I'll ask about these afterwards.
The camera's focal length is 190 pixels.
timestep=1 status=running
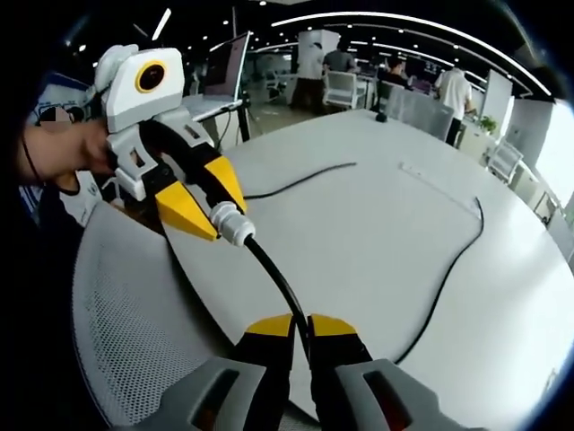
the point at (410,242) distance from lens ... 30.1 centimetres
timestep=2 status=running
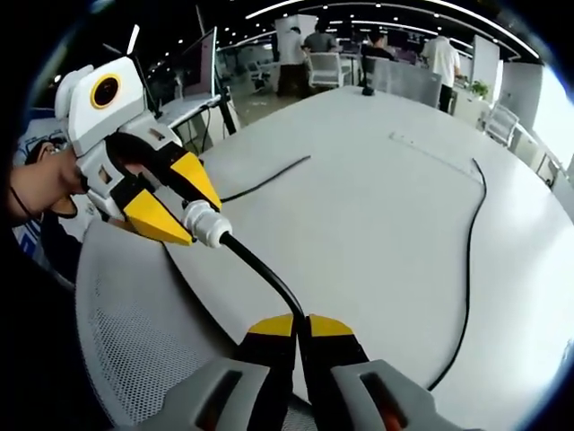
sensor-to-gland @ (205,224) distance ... 9.9 centimetres
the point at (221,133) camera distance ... 171.5 centimetres
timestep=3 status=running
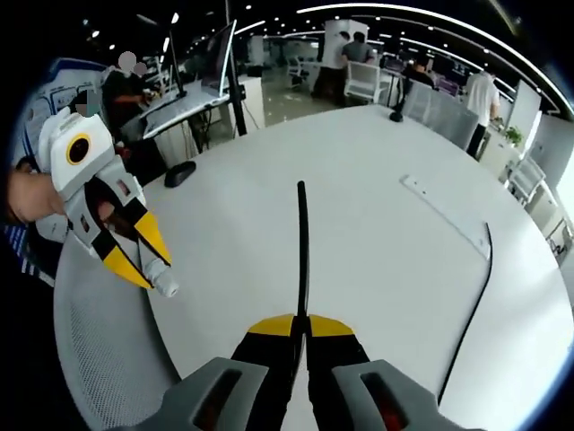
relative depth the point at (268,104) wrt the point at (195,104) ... 248.5 centimetres
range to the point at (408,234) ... 30.7 centimetres
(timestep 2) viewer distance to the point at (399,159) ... 37.9 centimetres
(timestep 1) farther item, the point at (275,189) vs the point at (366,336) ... the point at (275,189)
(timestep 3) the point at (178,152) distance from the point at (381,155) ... 174.5 centimetres
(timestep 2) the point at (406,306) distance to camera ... 19.6 centimetres
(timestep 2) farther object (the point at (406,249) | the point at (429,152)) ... the point at (429,152)
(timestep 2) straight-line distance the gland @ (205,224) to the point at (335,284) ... 18.5 centimetres
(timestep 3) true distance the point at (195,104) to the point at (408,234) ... 61.7 centimetres
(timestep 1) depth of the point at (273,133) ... 63.8 centimetres
